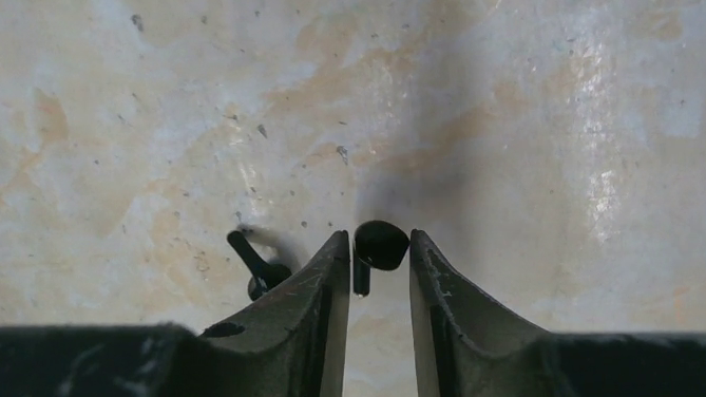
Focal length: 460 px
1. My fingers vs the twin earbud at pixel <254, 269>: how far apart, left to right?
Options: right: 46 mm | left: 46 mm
left: 46 mm
